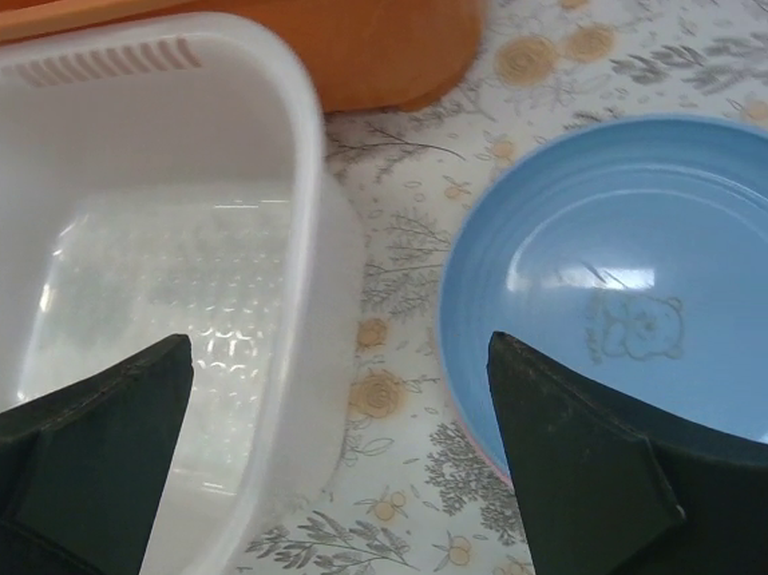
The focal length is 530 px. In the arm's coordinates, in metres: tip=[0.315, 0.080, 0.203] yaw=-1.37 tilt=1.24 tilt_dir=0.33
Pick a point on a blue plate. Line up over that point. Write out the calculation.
Blue plate: at (618, 252)
Where the gripper would land: (452, 408)
Gap right in the image ≈ 0.096 m
Gap up in the image ≈ 0.071 m
Image right, in the arm's axes = (cos(yaw), sin(yaw)) = (cos(-1.37), sin(-1.37)) = (0.199, -0.980)
Image up, in the arm's axes = (-sin(yaw), cos(yaw)) = (0.980, 0.199)
Move = gap right · image right + gap up · image up = 0.096 · (0.199, -0.980) + 0.071 · (0.980, 0.199) = (0.089, -0.080) m
New position = tip + move = (0.315, 0.080) + (0.089, -0.080) = (0.404, 0.000) m
Length of the move = √(0.089² + (-0.080)²) = 0.120 m
Already lined up (within 0.02 m)? 0.120 ≥ 0.02, so no
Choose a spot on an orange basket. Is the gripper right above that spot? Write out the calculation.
Orange basket: at (384, 26)
Where the gripper would land: (452, 408)
Gap right in the image ≈ -0.003 m
Gap up in the image ≈ 0.184 m
Image right, in the arm's axes = (cos(yaw), sin(yaw)) = (cos(-1.37), sin(-1.37)) = (0.199, -0.980)
Image up, in the arm's axes = (-sin(yaw), cos(yaw)) = (0.980, 0.199)
Move = gap right · image right + gap up · image up = -0.003 · (0.199, -0.980) + 0.184 · (0.980, 0.199) = (0.180, 0.040) m
New position = tip + move = (0.315, 0.080) + (0.180, 0.040) = (0.495, 0.120) m
Length of the move = √(0.180² + 0.040²) = 0.184 m
Lined up (within 0.02 m)? 0.184 ≥ 0.02, so no
